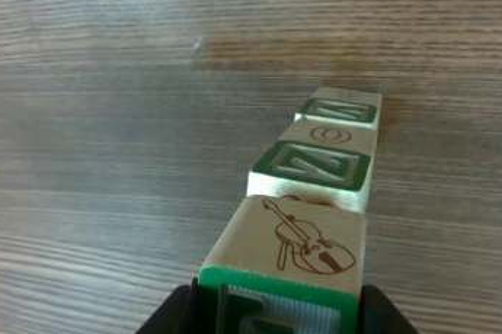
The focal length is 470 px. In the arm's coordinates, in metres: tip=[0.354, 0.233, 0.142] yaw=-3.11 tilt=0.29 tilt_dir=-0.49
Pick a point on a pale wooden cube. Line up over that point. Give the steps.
Pale wooden cube: pixel (315, 167)
Spot straight below the gripper: (278, 308)
Gap right in the picture ≈ -0.002 m
Gap up in the picture ≈ 0.014 m
Picture right, in the arm's axes = (cos(yaw), sin(yaw)) = (cos(-3.11), sin(-3.11)) = (-1.000, -0.032)
Picture up, in the arm's axes = (-sin(yaw), cos(yaw)) = (0.032, -1.000)
Move = gap right * picture right + gap up * picture up = -0.002 * (-1.000, -0.032) + 0.014 * (0.032, -1.000) = (0.002, -0.014) m
Target = tip + move = (0.354, 0.233) + (0.002, -0.014) = (0.356, 0.219) m
Length of the move = sqrt(0.002^2 + (-0.014)^2) = 0.014 m
Already lined up (within 0.02 m)? 0.014 < 0.02, so yes
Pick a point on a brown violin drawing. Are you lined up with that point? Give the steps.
Brown violin drawing: pixel (320, 257)
Spot straight below the gripper: (278, 308)
Gap right in the picture ≈ 0.007 m
Gap up in the picture ≈ 0.011 m
Picture right, in the arm's axes = (cos(yaw), sin(yaw)) = (cos(-3.11), sin(-3.11)) = (-1.000, -0.032)
Picture up, in the arm's axes = (-sin(yaw), cos(yaw)) = (0.032, -1.000)
Move = gap right * picture right + gap up * picture up = 0.007 * (-1.000, -0.032) + 0.011 * (0.032, -1.000) = (-0.007, -0.011) m
Target = tip + move = (0.354, 0.233) + (-0.007, -0.011) = (0.347, 0.222) m
Length of the move = sqrt((-0.007)^2 + (-0.011)^2) = 0.013 m
Lined up (within 0.02 m)? 0.013 < 0.02, so yes
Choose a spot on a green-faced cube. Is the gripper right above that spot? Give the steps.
Green-faced cube: pixel (285, 260)
Spot straight below the gripper: (278, 308)
Gap right in the picture ≈ 0.001 m
Gap up in the picture ≈ 0.011 m
Picture right, in the arm's axes = (cos(yaw), sin(yaw)) = (cos(-3.11), sin(-3.11)) = (-1.000, -0.032)
Picture up, in the arm's axes = (-sin(yaw), cos(yaw)) = (0.032, -1.000)
Move = gap right * picture right + gap up * picture up = 0.001 * (-1.000, -0.032) + 0.011 * (0.032, -1.000) = (-0.001, -0.011) m
Target = tip + move = (0.354, 0.233) + (-0.001, -0.011) = (0.353, 0.222) m
Length of the move = sqrt((-0.001)^2 + (-0.011)^2) = 0.011 m
Lined up (within 0.02 m)? 0.011 < 0.02, so yes
